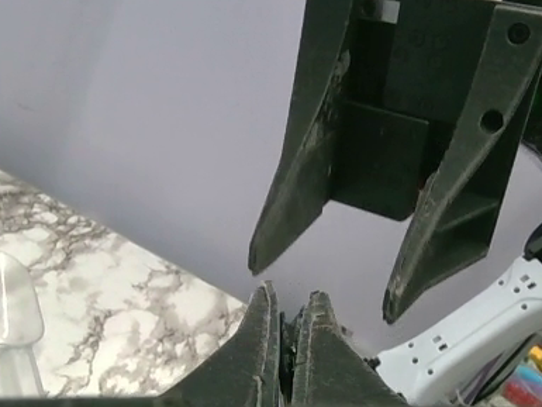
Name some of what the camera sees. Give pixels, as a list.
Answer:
- clear scoop [4, 300]

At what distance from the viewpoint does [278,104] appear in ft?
2.44

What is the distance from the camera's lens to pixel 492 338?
483mm

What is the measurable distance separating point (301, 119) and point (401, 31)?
2.20 inches

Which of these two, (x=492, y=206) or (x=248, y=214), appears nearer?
(x=492, y=206)

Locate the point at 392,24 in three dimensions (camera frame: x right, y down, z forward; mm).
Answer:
(52, -76, 234)

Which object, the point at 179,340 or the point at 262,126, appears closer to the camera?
the point at 179,340

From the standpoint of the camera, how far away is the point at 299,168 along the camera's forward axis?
0.712 ft

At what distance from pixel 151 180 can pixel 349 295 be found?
1.111ft

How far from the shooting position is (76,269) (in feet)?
2.23

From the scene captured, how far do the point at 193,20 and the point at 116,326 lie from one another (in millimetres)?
388

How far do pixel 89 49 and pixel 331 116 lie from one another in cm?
60.3

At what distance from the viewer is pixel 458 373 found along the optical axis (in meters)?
0.49

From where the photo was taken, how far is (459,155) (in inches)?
7.68

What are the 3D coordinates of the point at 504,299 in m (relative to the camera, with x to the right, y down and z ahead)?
(0.218, 0.089, 0.493)

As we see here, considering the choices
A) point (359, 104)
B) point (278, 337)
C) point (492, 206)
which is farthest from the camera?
point (359, 104)

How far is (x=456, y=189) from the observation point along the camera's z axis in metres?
0.19

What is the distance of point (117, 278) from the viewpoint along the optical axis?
0.70 metres
